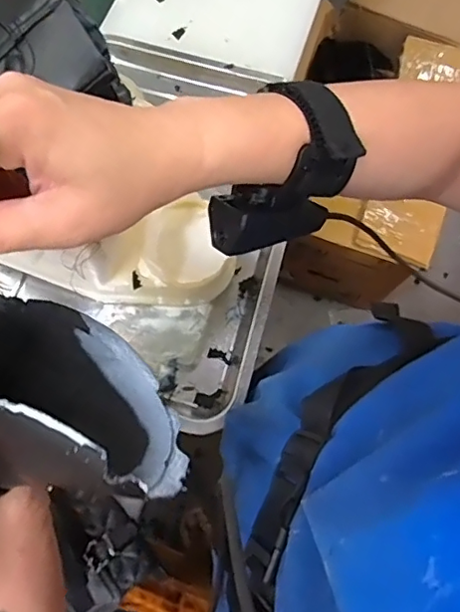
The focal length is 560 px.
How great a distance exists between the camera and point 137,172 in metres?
0.217

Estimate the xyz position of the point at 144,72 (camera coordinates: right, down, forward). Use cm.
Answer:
(-9.9, -27.3, 61.3)

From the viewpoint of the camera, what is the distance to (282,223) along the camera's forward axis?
311 mm

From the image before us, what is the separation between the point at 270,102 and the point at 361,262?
88.5cm

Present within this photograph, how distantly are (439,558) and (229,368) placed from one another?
14.30 inches

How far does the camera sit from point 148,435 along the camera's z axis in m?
0.240

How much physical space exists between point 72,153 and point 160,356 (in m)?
0.355

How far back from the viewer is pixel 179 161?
0.228m

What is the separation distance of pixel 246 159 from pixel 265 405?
23.5 centimetres

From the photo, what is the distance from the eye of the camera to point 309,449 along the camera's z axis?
0.336 metres

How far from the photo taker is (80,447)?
203mm

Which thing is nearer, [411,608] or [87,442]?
[411,608]

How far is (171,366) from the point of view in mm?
538

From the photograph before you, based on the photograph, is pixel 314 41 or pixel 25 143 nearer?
pixel 25 143

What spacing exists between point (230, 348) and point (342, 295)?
0.815m

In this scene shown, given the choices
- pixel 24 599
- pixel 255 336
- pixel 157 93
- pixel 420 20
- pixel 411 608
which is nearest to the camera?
pixel 411 608

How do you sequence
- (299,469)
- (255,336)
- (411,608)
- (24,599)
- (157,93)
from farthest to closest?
(157,93)
(255,336)
(299,469)
(24,599)
(411,608)

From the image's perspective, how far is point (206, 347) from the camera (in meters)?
0.543

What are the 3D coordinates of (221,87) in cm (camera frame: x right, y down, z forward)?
(-1.0, -25.3, 60.8)

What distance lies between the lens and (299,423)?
360mm

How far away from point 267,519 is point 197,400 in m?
0.202

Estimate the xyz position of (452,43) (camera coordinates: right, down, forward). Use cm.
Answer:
(54.5, -64.2, 126.1)

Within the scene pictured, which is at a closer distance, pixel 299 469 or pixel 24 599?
pixel 24 599
